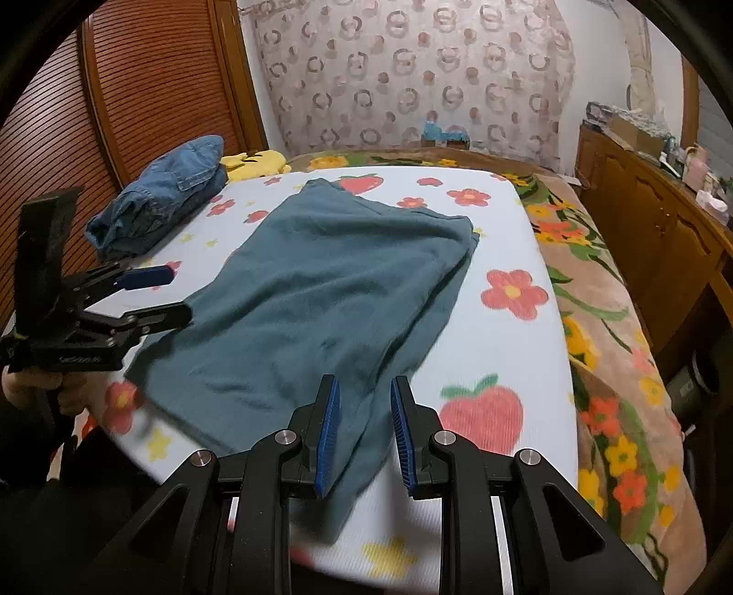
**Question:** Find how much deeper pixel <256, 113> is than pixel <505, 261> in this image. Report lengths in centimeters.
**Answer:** Approximately 149.4 centimeters

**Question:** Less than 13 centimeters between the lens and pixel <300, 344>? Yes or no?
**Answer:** No

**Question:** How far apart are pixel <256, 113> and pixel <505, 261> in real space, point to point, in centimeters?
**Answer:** Approximately 236.4 centimeters

